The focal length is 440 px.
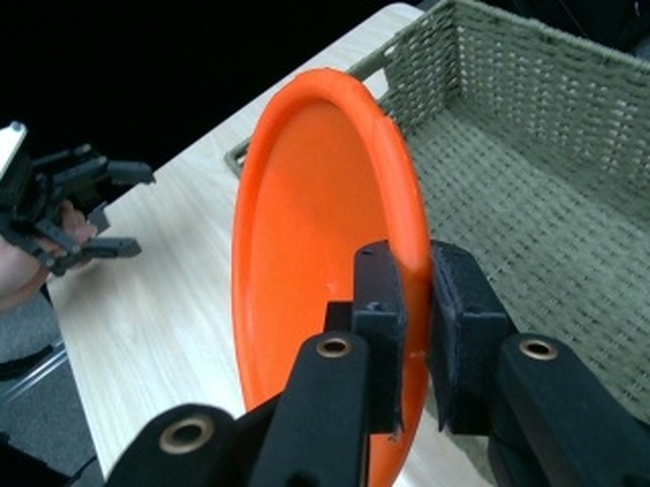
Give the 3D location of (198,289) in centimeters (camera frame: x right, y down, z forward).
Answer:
(-13.1, 4.8, 47.5)

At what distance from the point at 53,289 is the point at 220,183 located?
9.21 inches

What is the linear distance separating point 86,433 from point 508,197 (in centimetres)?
134.5

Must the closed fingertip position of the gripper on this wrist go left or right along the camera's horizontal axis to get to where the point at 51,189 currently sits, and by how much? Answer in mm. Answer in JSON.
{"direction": "left", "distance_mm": 272}

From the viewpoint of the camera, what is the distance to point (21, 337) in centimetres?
162.3

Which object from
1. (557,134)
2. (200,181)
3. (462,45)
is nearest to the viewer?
(557,134)

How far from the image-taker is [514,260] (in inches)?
14.15

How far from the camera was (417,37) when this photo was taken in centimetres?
40.5

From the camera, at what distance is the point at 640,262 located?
32.2cm

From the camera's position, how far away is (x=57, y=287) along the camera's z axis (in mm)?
556

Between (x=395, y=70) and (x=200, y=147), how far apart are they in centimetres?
30.8

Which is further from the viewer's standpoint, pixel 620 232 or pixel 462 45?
pixel 462 45

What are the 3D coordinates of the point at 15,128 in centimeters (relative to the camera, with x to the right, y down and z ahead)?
(-25.4, -9.5, 38.6)

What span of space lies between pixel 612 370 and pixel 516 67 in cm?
26.5

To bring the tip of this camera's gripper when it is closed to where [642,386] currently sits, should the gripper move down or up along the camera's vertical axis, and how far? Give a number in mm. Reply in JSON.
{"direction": "down", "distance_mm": 91}

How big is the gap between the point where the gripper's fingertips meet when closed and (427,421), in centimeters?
25.1

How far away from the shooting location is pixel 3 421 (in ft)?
4.675

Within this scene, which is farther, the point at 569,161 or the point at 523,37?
the point at 569,161

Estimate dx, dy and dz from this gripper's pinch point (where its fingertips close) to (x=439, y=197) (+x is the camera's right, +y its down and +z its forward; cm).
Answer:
(9.2, -5.1, 30.9)

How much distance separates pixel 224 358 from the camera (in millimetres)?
417

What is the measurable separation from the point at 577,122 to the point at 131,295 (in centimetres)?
48.1

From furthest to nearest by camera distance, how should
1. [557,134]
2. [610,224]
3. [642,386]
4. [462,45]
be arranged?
[462,45]
[557,134]
[610,224]
[642,386]

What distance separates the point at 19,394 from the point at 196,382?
1369 mm

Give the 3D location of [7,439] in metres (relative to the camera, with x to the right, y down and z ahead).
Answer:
(-0.930, 0.577, 1.382)

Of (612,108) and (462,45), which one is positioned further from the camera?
(462,45)

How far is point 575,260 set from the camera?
1.117ft

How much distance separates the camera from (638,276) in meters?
0.317
